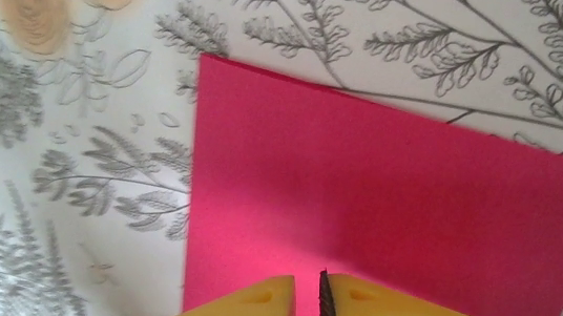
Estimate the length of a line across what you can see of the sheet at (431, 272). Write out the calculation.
Physical size: about 9.7 cm
Edges: (191, 203), (562, 310)
Size in the image = sqrt((562 - 191)^2 + (310 - 203)^2) = 386 px
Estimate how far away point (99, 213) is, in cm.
14.8
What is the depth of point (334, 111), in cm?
9.4
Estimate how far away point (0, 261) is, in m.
0.20
